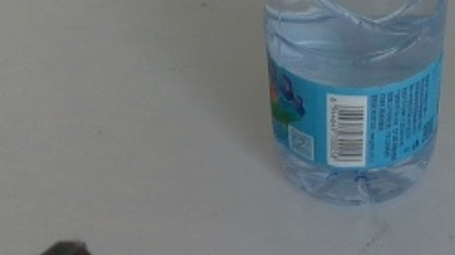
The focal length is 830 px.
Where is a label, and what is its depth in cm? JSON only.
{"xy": [349, 129], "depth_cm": 29.0}
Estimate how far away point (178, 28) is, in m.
0.424
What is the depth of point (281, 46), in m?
0.287
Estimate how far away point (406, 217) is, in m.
0.321
